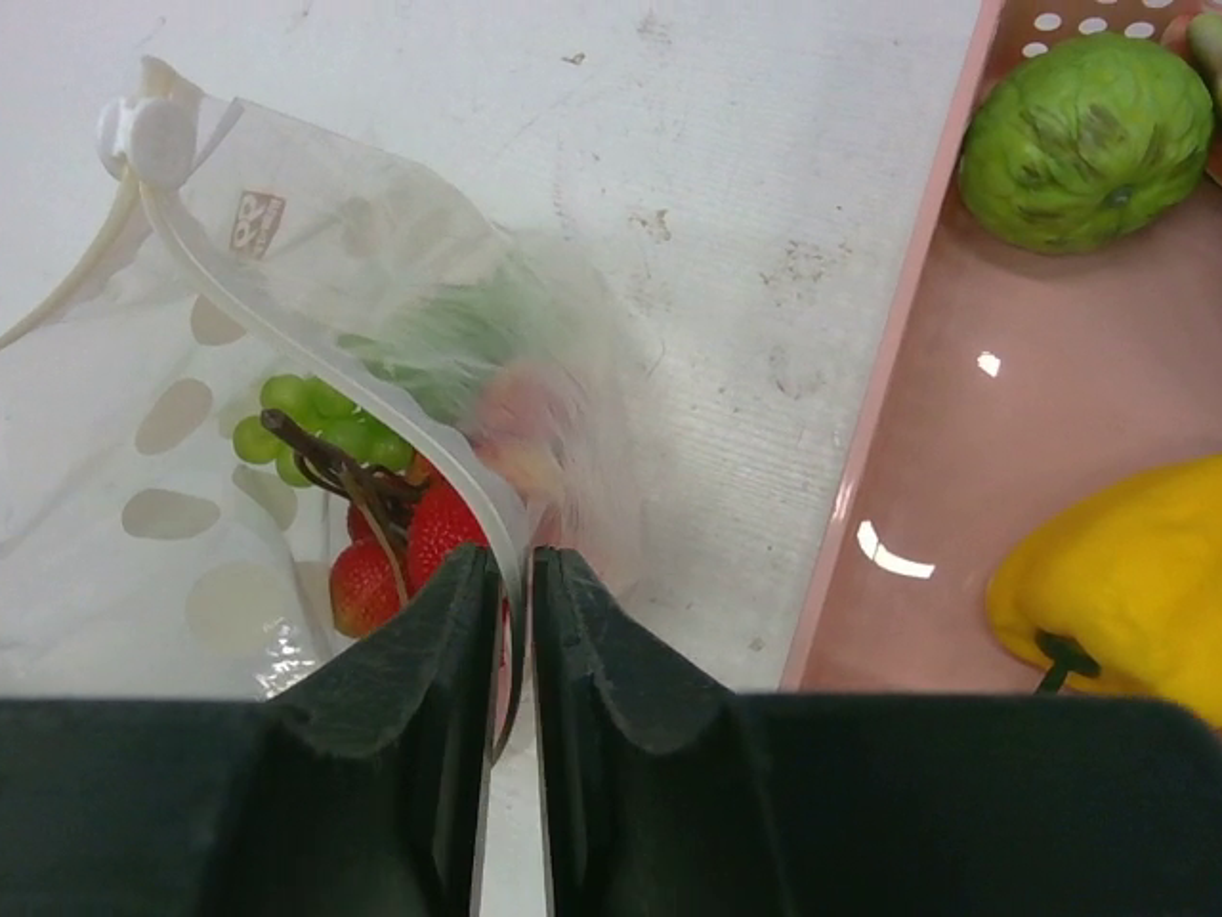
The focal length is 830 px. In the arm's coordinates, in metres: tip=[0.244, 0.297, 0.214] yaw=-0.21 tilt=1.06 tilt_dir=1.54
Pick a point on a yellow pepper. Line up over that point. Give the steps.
Yellow pepper: at (1158, 597)
Spot straight below the gripper: (672, 577)
Gap right in the picture ~ 0.149 m
Gap up in the picture ~ -0.007 m
Picture right, in the arm's axes = (cos(yaw), sin(yaw)) = (cos(-0.21), sin(-0.21)) = (0.978, -0.208)
Picture up, in the arm's axes = (-sin(yaw), cos(yaw)) = (0.208, 0.978)
Move = gap right * picture right + gap up * picture up = 0.149 * (0.978, -0.208) + (-0.007) * (0.208, 0.978) = (0.144, -0.038) m
Goal = tip + move = (0.244, 0.297) + (0.144, -0.038) = (0.388, 0.259) m
Length of the move = sqrt(0.144**2 + (-0.038)**2) = 0.149 m
Lined up before moving (within 0.02 m)? 0.149 >= 0.02, so no
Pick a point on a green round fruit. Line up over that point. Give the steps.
Green round fruit: at (1085, 153)
Spot straight below the gripper: (672, 577)
Gap right in the picture ~ 0.144 m
Gap up in the picture ~ 0.131 m
Picture right, in the arm's axes = (cos(yaw), sin(yaw)) = (cos(-0.21), sin(-0.21)) = (0.978, -0.208)
Picture up, in the arm's axes = (-sin(yaw), cos(yaw)) = (0.208, 0.978)
Move = gap right * picture right + gap up * picture up = 0.144 * (0.978, -0.208) + 0.131 * (0.208, 0.978) = (0.168, 0.098) m
Goal = tip + move = (0.244, 0.297) + (0.168, 0.098) = (0.412, 0.395) m
Length of the move = sqrt(0.168**2 + 0.098**2) = 0.194 m
Lined up before moving (within 0.02 m)? 0.194 >= 0.02, so no
